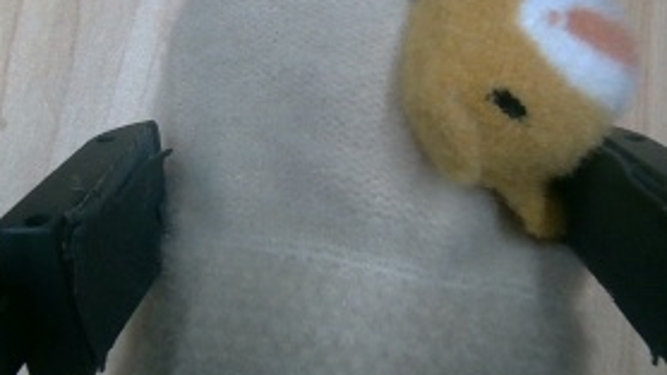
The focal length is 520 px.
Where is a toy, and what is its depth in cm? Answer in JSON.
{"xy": [519, 63], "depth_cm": 8.3}
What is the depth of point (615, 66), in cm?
8.2
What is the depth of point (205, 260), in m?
0.09
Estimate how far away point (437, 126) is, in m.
0.09
